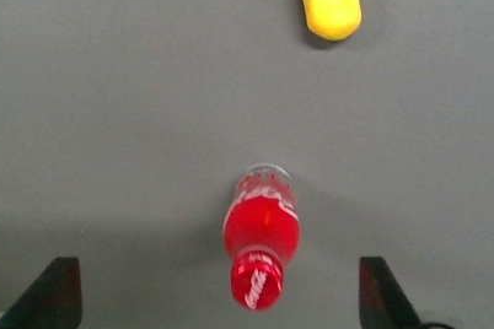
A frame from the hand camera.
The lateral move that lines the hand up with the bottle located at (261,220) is 0.019 meters right.
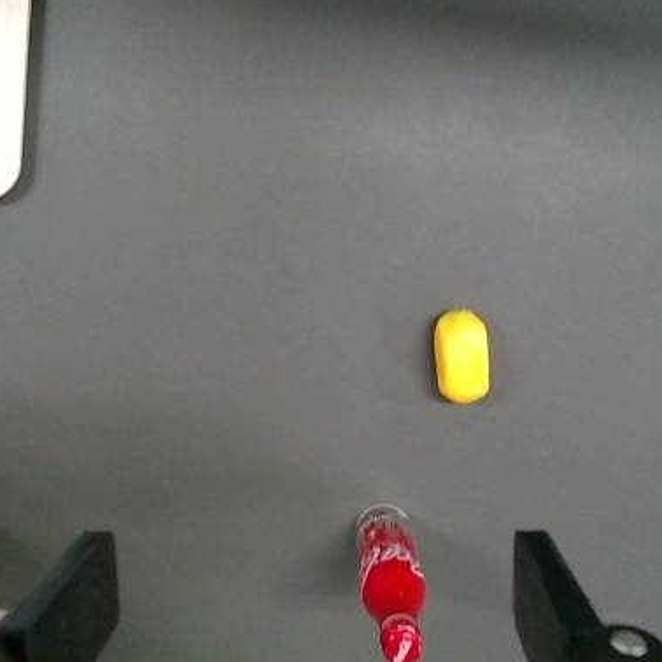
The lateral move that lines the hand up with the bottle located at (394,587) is 0.041 meters right.
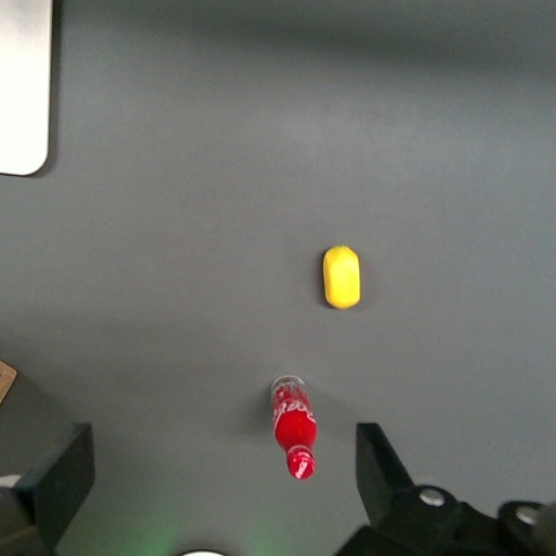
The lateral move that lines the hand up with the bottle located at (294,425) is 0.062 meters right.
